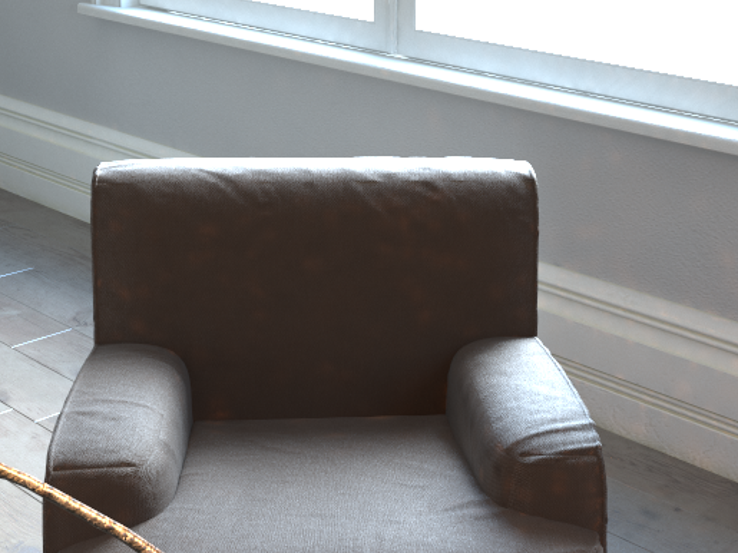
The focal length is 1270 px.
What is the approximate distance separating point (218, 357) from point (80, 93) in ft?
7.94

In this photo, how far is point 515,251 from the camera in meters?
2.26

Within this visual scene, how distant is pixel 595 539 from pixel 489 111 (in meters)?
1.54

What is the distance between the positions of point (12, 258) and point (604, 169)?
211cm

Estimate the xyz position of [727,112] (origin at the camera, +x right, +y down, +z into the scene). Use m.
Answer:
(0.77, -0.35, 2.70)

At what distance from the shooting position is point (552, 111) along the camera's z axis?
290 cm

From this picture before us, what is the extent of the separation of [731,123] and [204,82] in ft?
5.86

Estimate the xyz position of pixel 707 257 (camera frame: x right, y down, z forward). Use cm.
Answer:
(75, -4, 278)

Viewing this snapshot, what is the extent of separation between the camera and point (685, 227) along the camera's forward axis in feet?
9.19

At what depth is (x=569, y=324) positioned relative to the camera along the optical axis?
3052 millimetres

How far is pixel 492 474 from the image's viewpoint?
1.86 meters

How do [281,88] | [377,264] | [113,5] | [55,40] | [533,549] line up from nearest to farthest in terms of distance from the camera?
[533,549] → [377,264] → [281,88] → [113,5] → [55,40]

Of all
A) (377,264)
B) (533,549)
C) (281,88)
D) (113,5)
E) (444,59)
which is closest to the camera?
(533,549)

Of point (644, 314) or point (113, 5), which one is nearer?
point (644, 314)

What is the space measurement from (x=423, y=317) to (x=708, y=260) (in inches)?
33.0

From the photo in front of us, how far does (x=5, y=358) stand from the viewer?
11.2ft

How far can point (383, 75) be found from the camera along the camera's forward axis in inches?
129

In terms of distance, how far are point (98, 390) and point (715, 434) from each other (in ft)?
4.84

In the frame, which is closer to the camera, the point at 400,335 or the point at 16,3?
the point at 400,335

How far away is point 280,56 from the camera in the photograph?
3535mm

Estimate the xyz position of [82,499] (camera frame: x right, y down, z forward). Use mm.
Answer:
(-392, 306, 1761)

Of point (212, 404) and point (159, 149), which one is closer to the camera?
point (212, 404)

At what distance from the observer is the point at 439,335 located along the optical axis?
228 centimetres
